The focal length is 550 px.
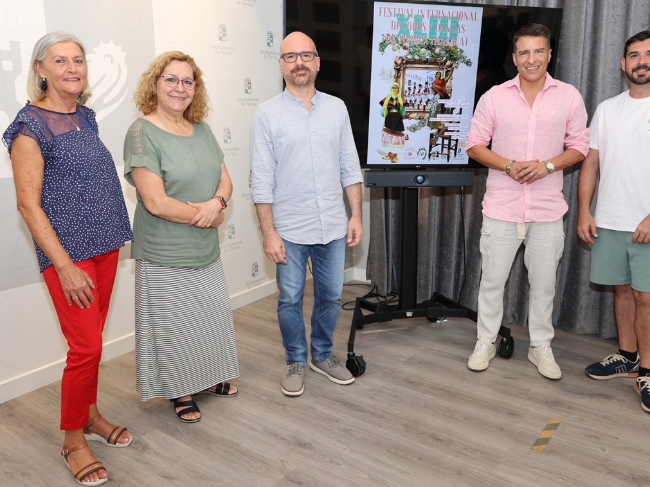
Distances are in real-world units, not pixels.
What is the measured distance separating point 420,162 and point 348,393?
1317 mm

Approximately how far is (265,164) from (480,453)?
1.49m

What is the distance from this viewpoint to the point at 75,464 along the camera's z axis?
81.7 inches

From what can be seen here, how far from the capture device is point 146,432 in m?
2.38

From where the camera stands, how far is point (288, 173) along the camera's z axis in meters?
2.44

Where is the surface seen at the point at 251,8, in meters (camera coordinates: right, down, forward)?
(-0.50, -1.59, 3.70)

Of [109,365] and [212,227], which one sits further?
[109,365]

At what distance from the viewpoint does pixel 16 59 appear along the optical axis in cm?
253

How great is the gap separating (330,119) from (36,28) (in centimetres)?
145

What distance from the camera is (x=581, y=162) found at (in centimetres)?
314

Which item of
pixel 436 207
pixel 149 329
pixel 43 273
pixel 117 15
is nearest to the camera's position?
pixel 43 273

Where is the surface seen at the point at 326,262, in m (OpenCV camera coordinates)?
(0.01, 0.09, 2.60)

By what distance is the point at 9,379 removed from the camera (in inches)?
105

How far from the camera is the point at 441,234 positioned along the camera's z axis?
3.85 meters

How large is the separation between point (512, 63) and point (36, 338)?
113 inches

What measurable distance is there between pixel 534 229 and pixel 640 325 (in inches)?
26.6

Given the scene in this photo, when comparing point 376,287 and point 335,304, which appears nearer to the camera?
point 335,304

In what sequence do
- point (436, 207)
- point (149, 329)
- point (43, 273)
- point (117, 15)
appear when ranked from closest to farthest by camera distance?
point (43, 273) < point (149, 329) < point (117, 15) < point (436, 207)

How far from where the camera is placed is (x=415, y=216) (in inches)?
127

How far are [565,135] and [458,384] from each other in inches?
52.6

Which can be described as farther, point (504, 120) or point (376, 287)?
point (376, 287)

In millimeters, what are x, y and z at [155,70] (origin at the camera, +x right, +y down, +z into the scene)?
(-666, -683, 2164)

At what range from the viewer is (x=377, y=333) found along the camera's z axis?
11.1 ft
